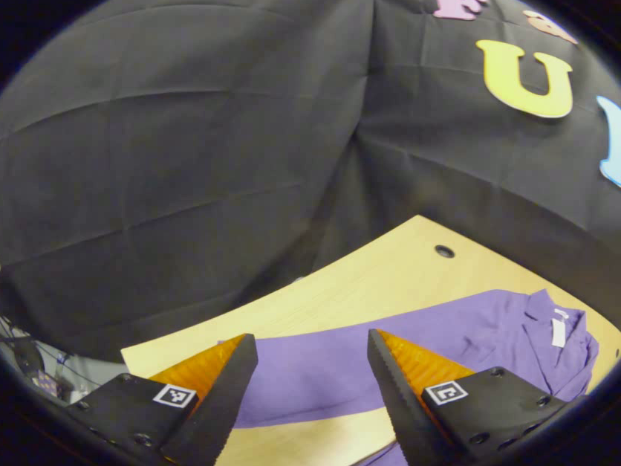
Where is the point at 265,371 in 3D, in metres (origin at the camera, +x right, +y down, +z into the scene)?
(-0.055, 0.193, 0.241)

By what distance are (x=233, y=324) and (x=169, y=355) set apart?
0.112 metres

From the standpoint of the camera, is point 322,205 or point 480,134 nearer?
point 480,134

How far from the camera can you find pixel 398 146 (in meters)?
0.828

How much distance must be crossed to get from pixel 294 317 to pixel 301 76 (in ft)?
2.898

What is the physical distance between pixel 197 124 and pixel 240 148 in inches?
7.13

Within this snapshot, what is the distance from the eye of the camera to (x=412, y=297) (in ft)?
1.283

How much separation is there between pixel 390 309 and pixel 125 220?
0.786m

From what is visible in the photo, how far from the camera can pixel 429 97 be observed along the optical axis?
0.656 metres

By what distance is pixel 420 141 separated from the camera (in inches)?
29.56

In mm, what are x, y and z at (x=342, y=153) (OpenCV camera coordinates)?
(140, -399, 991)

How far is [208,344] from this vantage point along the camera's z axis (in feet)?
0.886

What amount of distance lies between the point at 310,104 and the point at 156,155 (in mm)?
595

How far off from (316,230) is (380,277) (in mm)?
723

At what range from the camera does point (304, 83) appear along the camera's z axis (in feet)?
2.388

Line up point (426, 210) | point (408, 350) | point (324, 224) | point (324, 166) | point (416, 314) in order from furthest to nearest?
point (324, 224) → point (324, 166) → point (426, 210) → point (416, 314) → point (408, 350)

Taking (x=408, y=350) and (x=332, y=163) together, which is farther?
(x=332, y=163)

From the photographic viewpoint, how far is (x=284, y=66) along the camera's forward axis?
65.3 cm

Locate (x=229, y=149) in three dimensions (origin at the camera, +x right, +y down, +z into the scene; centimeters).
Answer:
(-27.3, -31.8, 71.8)

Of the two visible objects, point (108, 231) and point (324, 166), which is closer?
point (108, 231)

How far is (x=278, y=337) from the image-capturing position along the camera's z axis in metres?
0.294

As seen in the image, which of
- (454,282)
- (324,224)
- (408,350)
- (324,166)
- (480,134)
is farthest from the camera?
(324,224)

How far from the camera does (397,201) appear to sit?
0.899 metres
